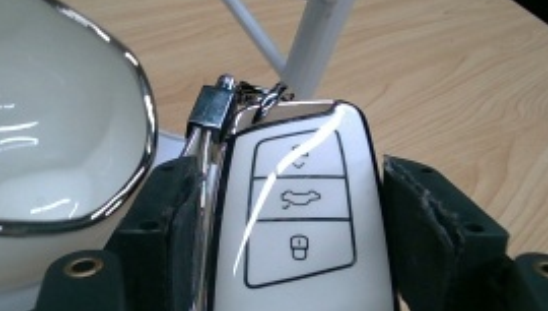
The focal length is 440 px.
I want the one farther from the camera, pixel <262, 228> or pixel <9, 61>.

pixel <9, 61>

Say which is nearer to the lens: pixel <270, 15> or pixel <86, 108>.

pixel <86, 108>

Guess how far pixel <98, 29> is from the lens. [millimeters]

208

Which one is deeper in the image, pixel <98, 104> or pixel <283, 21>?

pixel <283, 21>

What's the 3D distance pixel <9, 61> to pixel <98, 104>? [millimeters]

47

